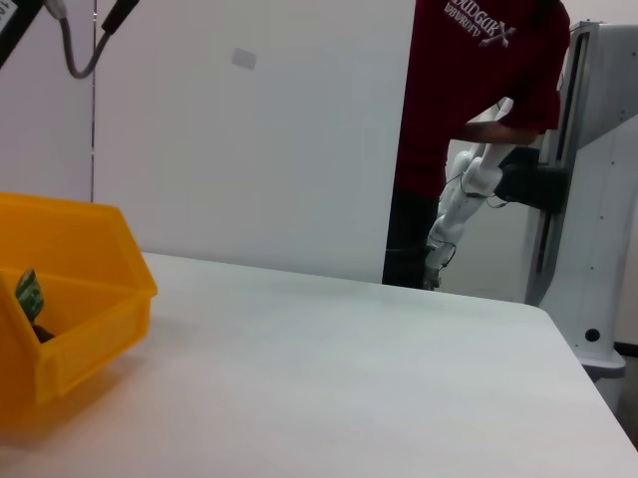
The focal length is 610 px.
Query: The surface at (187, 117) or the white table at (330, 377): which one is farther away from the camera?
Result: surface at (187, 117)
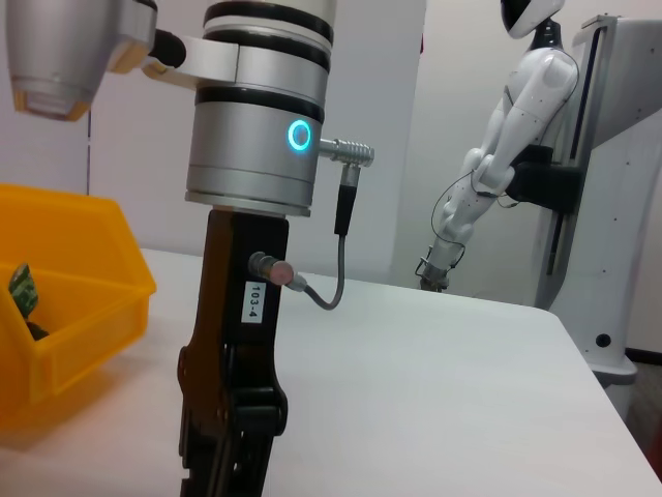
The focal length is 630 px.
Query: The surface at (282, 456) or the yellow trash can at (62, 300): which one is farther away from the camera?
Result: yellow trash can at (62, 300)
